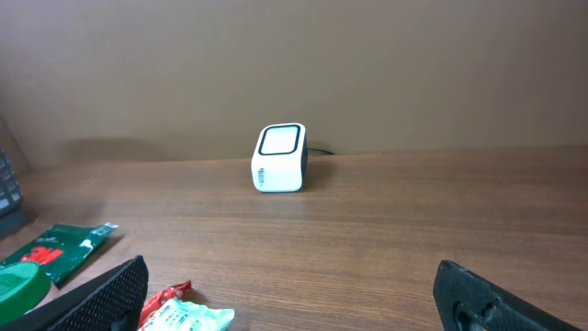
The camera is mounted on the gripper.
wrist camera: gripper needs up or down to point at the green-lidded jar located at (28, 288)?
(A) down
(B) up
(A) down
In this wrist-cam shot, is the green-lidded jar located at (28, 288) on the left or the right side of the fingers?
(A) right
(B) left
(B) left
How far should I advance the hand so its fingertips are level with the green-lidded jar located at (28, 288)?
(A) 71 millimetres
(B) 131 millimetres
(B) 131 millimetres
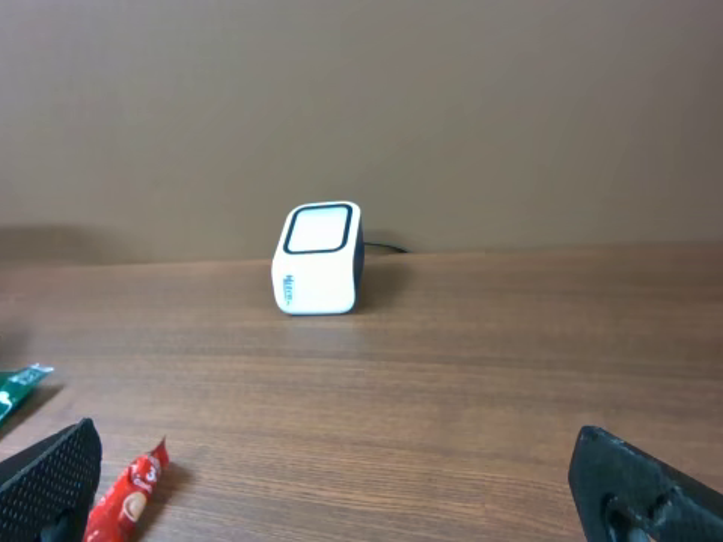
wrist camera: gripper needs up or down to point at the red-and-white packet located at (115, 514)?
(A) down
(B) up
(A) down
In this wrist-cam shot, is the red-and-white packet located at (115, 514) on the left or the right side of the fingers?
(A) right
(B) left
(B) left
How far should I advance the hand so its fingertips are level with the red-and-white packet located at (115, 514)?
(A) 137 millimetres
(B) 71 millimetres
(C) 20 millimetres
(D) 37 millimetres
(A) 137 millimetres
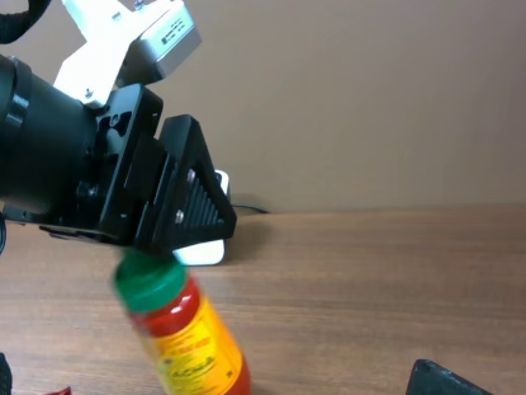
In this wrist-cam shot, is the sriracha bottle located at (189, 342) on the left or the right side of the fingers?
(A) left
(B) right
(A) left
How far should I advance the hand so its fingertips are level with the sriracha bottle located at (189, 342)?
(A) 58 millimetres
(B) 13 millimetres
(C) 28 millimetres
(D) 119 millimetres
(D) 119 millimetres
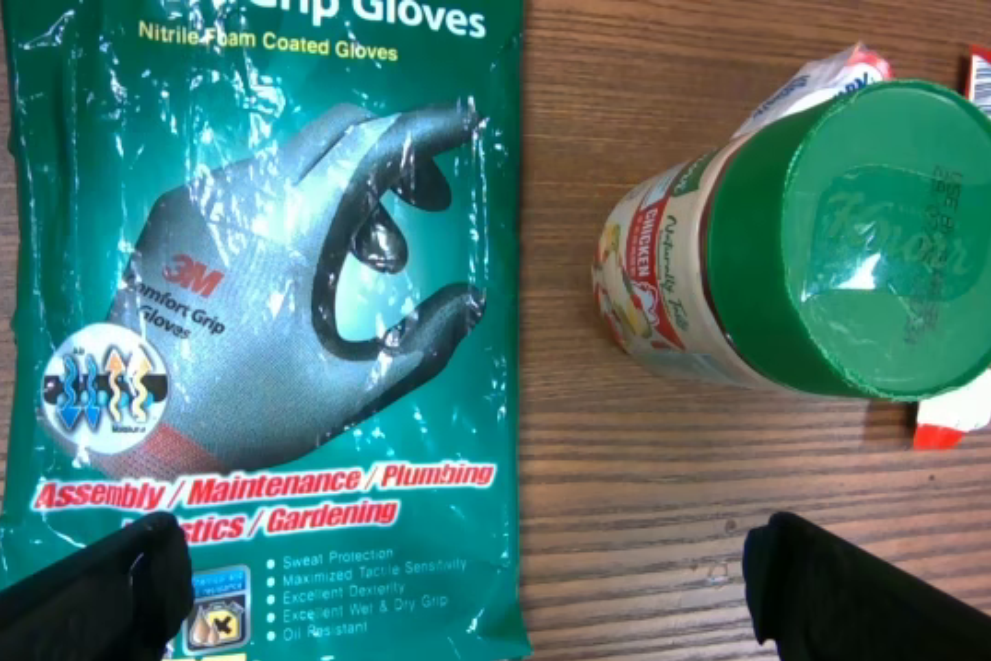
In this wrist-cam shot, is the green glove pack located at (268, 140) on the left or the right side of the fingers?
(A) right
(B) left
(B) left
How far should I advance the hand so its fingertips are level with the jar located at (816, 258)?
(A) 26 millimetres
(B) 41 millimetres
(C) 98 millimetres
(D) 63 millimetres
(B) 41 millimetres
